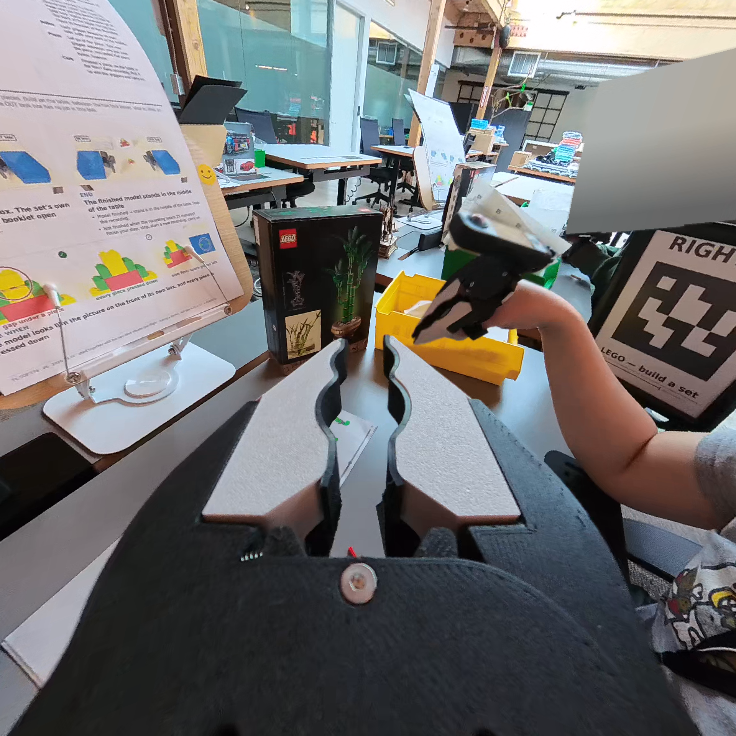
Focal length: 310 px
Depth of point x=640, y=336 from the viewer in centimetres? Number only. 56.3
How much distance lies between point x=310, y=76 and point x=468, y=620, point to point in centimetres? Number only. 680.9
Point x=242, y=116: more than 200 cm from the lens or not? (yes/no) Yes.
Depth estimate for point x=468, y=620, please. Use centimetres. Number only. 4.6
Tell me if point x=339, y=271 is nearer to the camera than 80 cm. (yes/no) Yes.
